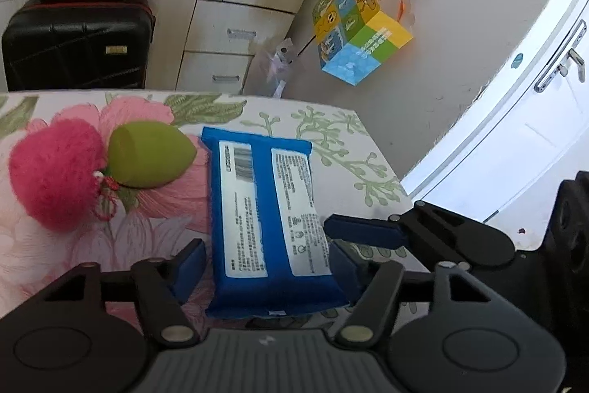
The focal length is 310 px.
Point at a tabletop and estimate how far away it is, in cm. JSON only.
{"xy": [363, 151], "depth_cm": 29.4}
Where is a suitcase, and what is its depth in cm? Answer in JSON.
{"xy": [75, 44], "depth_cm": 49.1}
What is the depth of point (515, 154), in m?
0.667
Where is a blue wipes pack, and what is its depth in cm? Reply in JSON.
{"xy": [267, 216], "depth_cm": 17.5}
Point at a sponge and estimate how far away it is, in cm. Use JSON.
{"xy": [149, 157], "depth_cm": 16.3}
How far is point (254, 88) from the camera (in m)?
1.031
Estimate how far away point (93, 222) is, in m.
0.151
